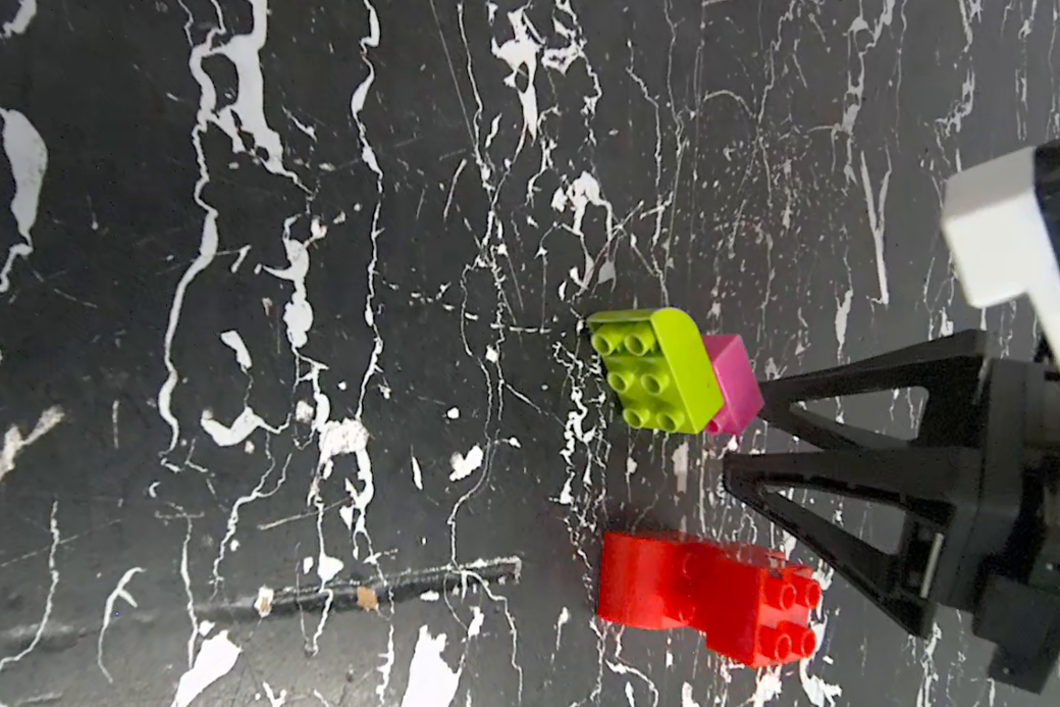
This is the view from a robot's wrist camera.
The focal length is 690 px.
Width-wise, the lime green brick at (658, 372) comes in at 4cm.
